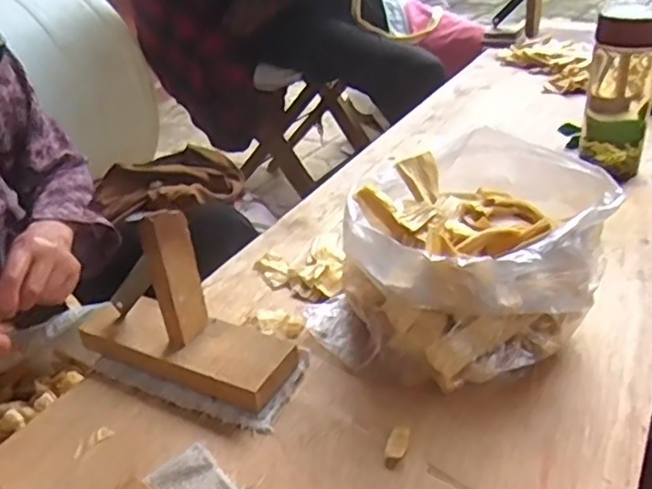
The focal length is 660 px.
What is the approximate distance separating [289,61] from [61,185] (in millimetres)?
770

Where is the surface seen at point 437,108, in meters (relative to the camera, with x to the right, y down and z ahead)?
(0.172, -0.210, 1.022)

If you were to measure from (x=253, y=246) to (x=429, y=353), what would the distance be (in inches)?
10.51

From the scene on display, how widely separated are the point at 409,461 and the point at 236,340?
162mm

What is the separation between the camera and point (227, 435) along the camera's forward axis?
45.8 centimetres

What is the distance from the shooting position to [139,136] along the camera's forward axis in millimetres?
1648

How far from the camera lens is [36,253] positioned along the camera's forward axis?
0.63 metres

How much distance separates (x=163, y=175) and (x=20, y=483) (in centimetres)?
79.1

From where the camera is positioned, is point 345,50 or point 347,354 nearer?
point 347,354

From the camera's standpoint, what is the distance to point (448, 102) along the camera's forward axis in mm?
1045

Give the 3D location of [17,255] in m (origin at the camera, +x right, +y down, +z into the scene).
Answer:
(-0.290, 0.010, 0.624)

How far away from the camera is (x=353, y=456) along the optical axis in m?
0.43

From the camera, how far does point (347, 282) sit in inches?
21.38

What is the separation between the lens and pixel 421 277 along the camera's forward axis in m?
0.46

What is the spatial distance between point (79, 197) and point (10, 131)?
11.3cm

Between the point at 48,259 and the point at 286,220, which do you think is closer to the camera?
the point at 48,259

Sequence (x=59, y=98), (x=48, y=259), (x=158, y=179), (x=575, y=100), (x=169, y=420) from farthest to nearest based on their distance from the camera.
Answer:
(x=59, y=98) > (x=158, y=179) > (x=575, y=100) > (x=48, y=259) > (x=169, y=420)

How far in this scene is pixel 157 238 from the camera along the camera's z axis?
17.79 inches

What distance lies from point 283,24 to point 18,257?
93.6 cm

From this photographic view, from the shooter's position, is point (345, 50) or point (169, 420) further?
point (345, 50)

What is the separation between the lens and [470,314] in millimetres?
476

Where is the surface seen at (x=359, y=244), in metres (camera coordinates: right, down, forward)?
(0.024, 0.000, 0.483)

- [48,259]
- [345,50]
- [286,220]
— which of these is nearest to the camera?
[48,259]
